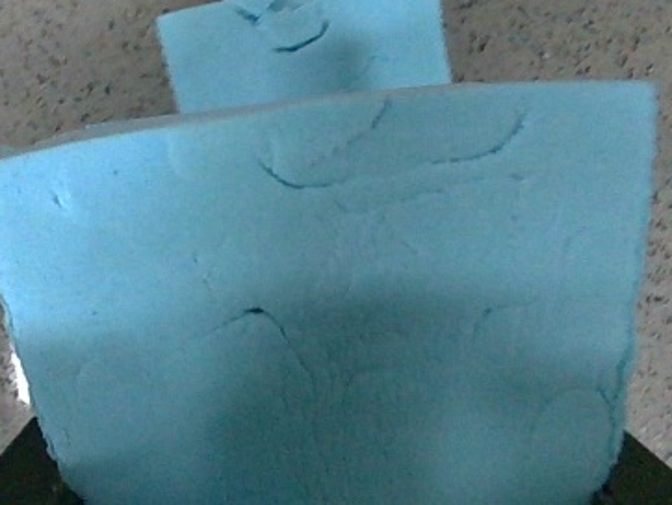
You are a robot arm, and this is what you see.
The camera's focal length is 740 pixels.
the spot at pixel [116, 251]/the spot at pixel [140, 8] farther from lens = spot at pixel [140, 8]
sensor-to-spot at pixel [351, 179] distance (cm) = 6.5
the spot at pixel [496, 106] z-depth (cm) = 6.5
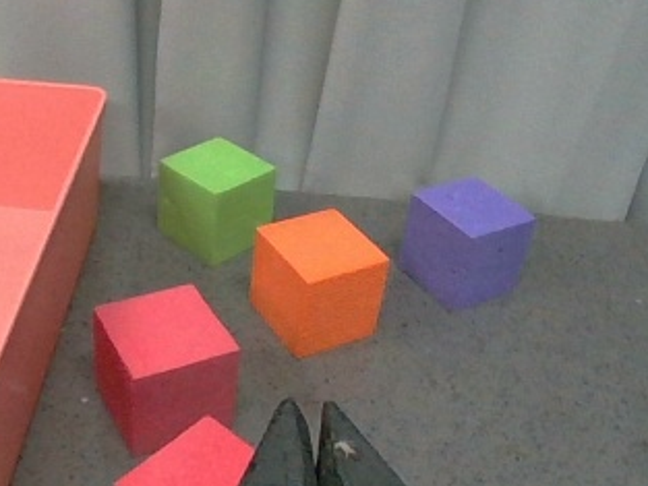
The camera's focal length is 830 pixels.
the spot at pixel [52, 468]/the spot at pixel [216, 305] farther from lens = spot at pixel [216, 305]
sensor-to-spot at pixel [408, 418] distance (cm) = 48.2
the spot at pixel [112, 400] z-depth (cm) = 43.1
